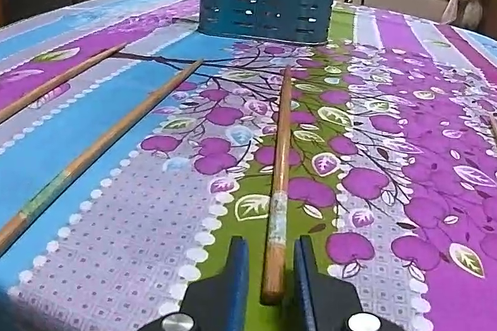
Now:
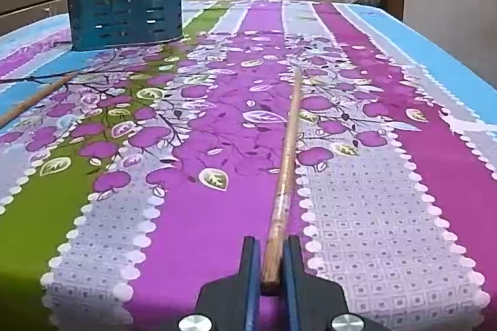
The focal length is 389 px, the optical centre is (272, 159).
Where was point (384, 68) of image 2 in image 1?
out of view
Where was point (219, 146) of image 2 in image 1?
[453, 213]
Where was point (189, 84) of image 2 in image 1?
[374, 112]
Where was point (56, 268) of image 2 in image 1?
out of view
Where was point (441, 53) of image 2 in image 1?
out of view
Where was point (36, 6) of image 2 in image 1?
out of view
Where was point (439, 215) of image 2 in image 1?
out of view
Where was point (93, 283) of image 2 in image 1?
out of view
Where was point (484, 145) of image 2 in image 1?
out of view
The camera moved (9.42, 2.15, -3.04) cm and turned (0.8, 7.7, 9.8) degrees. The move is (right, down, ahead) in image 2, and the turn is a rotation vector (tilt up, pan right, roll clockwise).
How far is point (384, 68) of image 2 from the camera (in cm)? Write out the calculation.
Match in image 1: out of view, so can't triangulate
Depth ≈ 34.6 cm
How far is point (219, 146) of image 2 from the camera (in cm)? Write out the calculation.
Match in image 1: (453, 213)
Lens distortion: too large to triangulate
Depth ≈ 20.9 cm
